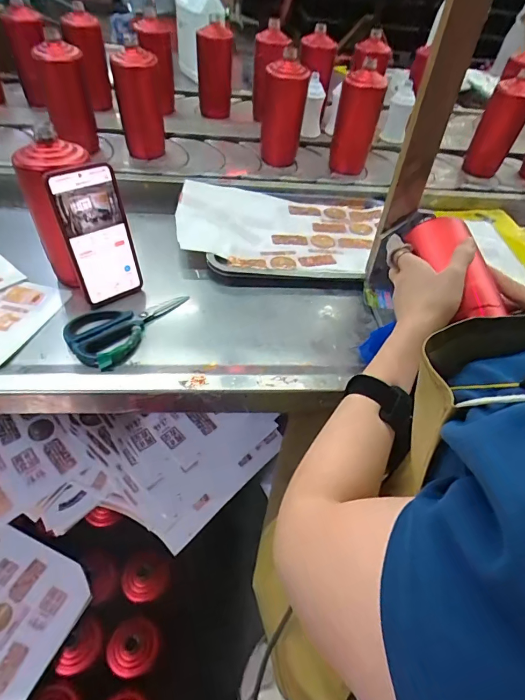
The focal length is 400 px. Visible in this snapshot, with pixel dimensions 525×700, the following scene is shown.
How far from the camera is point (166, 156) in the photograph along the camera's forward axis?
85.0cm

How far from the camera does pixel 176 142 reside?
35.57 inches

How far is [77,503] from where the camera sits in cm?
61.8

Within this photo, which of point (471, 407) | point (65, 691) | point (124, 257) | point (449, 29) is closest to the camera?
point (471, 407)

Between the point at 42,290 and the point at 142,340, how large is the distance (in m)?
0.182

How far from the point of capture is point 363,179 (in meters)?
0.895

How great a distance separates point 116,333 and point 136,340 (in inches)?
1.16

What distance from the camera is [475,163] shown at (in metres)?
0.931

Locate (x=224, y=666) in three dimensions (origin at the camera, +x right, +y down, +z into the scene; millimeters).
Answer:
(-81, 670, 856)

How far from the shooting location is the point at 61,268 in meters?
0.569

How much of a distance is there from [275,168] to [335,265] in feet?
1.138

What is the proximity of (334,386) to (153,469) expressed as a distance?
351 mm

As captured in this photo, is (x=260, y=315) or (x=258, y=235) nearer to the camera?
(x=260, y=315)

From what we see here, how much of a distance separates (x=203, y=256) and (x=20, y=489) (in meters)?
0.448

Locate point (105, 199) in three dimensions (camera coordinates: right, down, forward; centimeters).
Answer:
(-19.2, -18.4, 49.5)

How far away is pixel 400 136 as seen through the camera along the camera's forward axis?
100.9 centimetres

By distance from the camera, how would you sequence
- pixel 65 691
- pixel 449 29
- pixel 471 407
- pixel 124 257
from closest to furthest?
1. pixel 471 407
2. pixel 449 29
3. pixel 124 257
4. pixel 65 691

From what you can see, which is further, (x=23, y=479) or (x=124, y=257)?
(x=23, y=479)

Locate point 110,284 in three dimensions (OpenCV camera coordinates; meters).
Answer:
(-0.206, -0.089, 0.550)

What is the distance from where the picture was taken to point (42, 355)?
482 millimetres

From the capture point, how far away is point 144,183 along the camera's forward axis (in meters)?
0.757

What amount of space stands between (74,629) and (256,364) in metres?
0.535

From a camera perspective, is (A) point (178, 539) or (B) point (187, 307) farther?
(A) point (178, 539)
